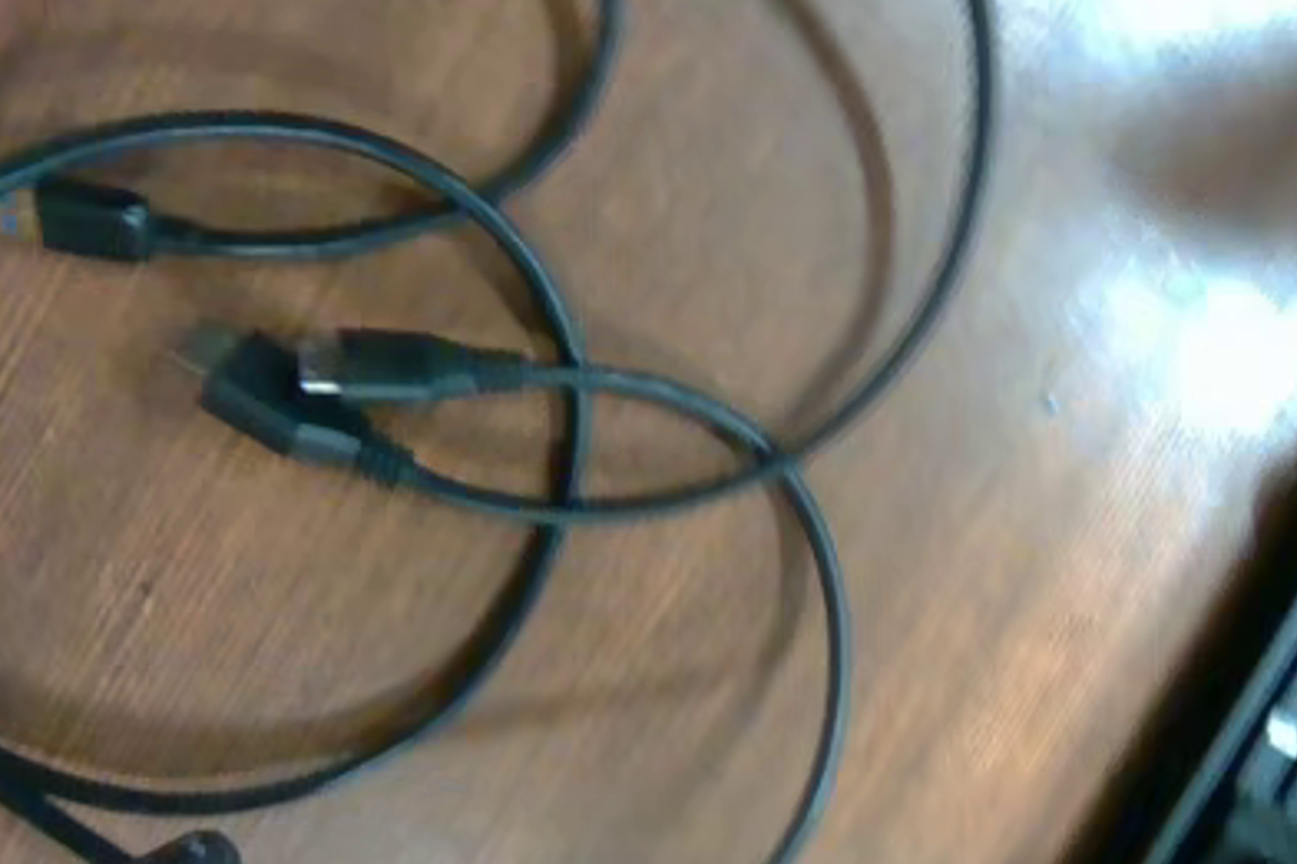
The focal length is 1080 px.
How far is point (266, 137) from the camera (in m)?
0.224
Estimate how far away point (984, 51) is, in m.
0.262
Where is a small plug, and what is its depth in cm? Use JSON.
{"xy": [362, 365], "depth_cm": 22.9}
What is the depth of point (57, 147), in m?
0.212
